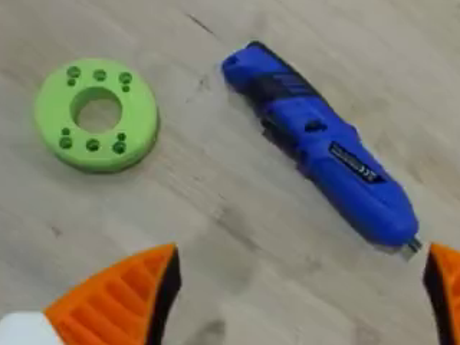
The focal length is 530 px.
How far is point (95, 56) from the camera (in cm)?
42.7
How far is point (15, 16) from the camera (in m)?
0.422
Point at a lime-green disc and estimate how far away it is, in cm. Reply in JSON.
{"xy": [98, 117], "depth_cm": 41.5}
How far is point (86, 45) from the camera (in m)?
0.428
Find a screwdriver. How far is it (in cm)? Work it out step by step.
Location: (316, 143)
Edges: (236, 52), (419, 247)
Size in pixels = sqrt((419 - 236)^2 + (247 - 52)^2) = 267 px
Actual size ≈ 21.7 cm
Depth = focal length * actual size / size in pixels = 530 * 21.7 / 267 = 43.1 cm
